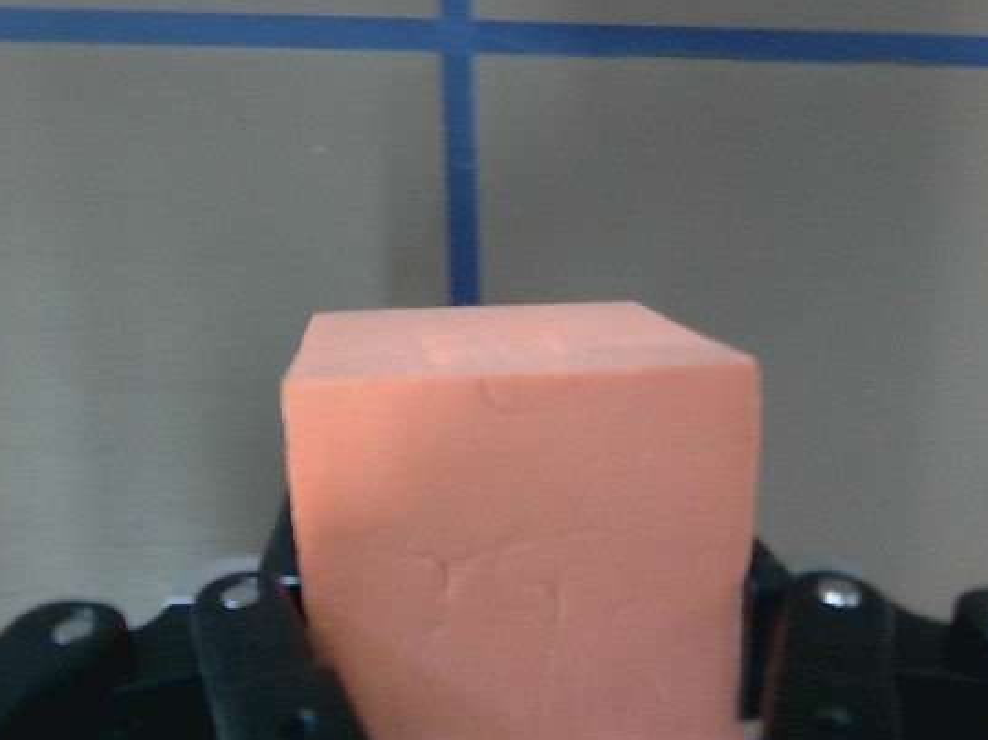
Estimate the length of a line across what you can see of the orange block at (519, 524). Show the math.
Physical size ~ 6.0 cm
Edges: (296, 524), (752, 524)
Size in the image = 752 - 296 = 456 px
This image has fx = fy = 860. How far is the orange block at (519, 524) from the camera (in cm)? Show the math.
Distance from the camera = focal length * physical size / size in the image = 860 * 6.0 / 456 = 11.3 cm
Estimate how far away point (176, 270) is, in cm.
26.8
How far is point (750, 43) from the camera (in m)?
0.27
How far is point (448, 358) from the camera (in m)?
0.12
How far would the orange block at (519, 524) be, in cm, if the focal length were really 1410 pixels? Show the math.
Distance from the camera = focal length * physical size / size in the image = 1410 * 6.0 / 456 = 18.6 cm
